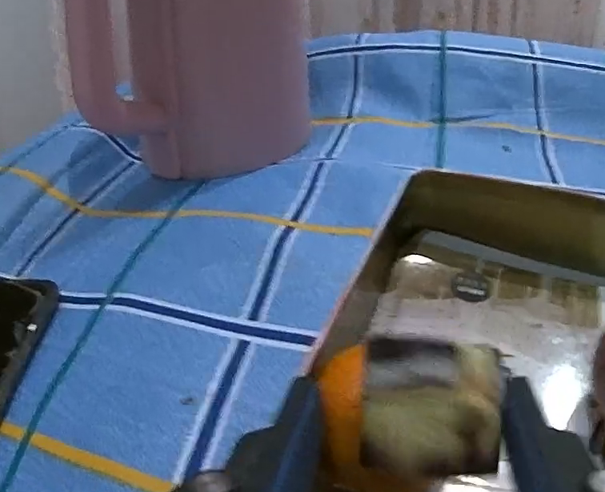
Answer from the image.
Prompt: delta depth the spot at (269, 115) vs the tin at (551, 195)?
Response: about 0.134 m

Prompt: Quick one: the spot at (318, 187) nearer the lens than the spot at (147, 383)? True or false?
Response: false

Prompt: I'd like to know the distance between the tin at (551, 195) and the spot at (285, 122).
Response: about 0.200 m

Prompt: Who's closer to the camera, the spot at (406, 325) or the spot at (589, 26)?
Response: the spot at (406, 325)

Prompt: Estimate how far from the lens the spot at (285, 122) is.
Response: about 0.341 m

Prompt: Camera-to-spot at (469, 86) range?
Response: about 0.371 m

